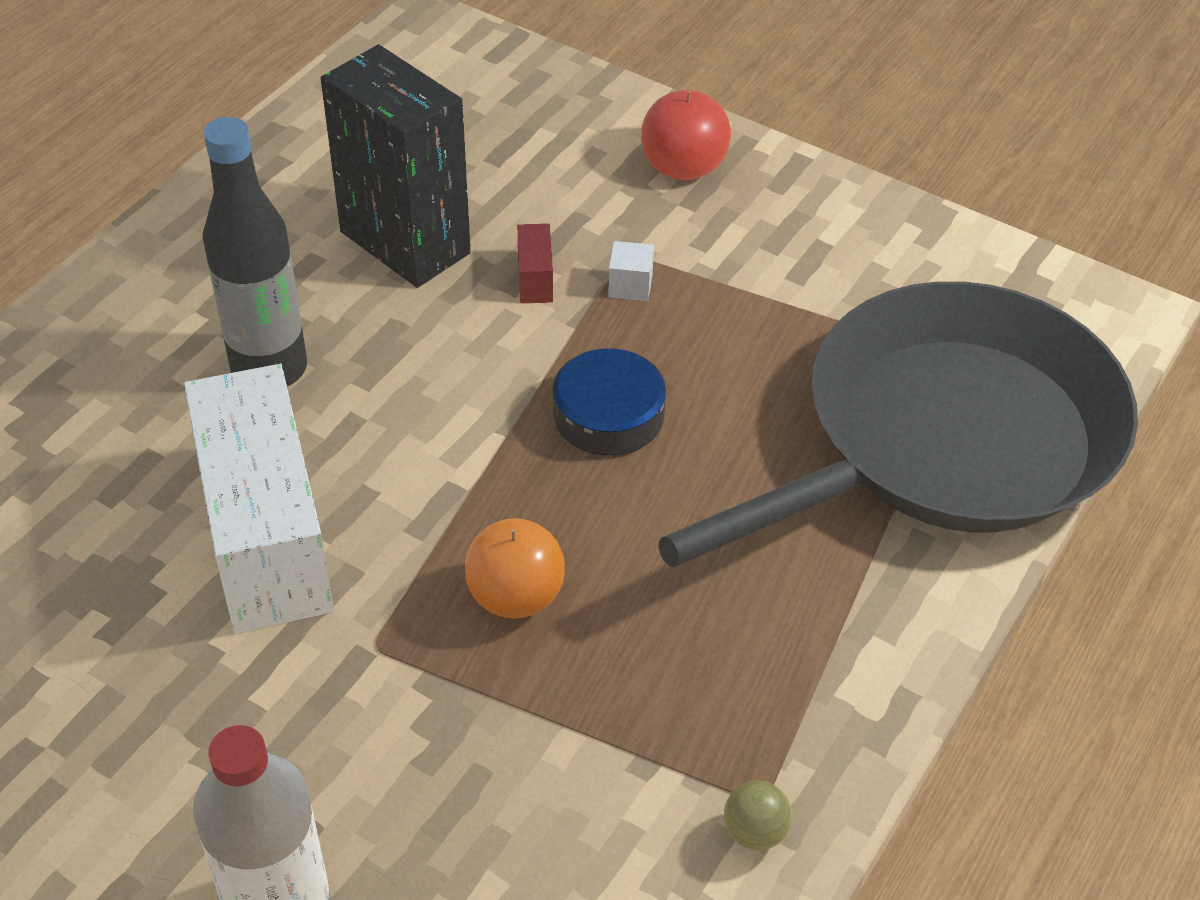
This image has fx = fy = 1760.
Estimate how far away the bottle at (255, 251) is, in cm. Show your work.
True span ~ 5.8 cm
Edge pixels: (207, 259), (288, 246)
Span in the image = sqrt((288 - 207)**2 + (259 - 246)**2) = 82 px
Depth = focal length * true span / span in the image = 1760 * 5.8 / 82 = 124.5 cm
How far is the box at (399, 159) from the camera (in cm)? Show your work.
True span ~ 19.0 cm
Edge pixels: (386, 49), (416, 287)
Span in the image = sqrt((416 - 386)**2 + (287 - 49)**2) = 240 px
Depth = focal length * true span / span in the image = 1760 * 19.0 / 240 = 139.3 cm
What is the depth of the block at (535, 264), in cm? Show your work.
True span ~ 6.5 cm
Edge pixels: (534, 224), (536, 302)
Span in the image = sqrt((536 - 534)**2 + (302 - 224)**2) = 78 px
Depth = focal length * true span / span in the image = 1760 * 6.5 / 78 = 146.7 cm
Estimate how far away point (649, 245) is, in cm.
142.2
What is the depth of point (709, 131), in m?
1.479
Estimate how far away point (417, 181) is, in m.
1.357
